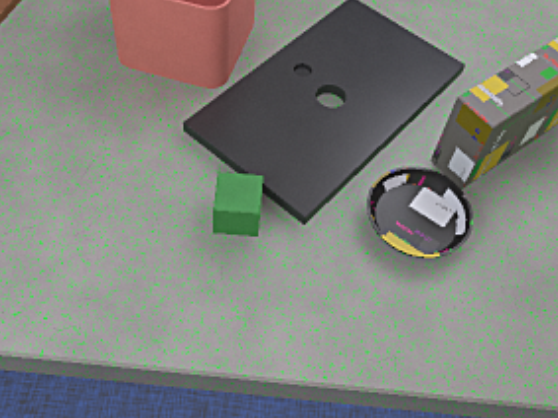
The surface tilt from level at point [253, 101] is 0°.
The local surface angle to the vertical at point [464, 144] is 0°.
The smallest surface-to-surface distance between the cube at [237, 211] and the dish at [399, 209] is 7 centimetres.
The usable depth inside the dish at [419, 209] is 1 centimetre.
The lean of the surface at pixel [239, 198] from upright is 90°.
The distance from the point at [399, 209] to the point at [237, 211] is 12 centimetres.
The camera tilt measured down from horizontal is 57°.
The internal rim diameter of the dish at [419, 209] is 7 centimetres.
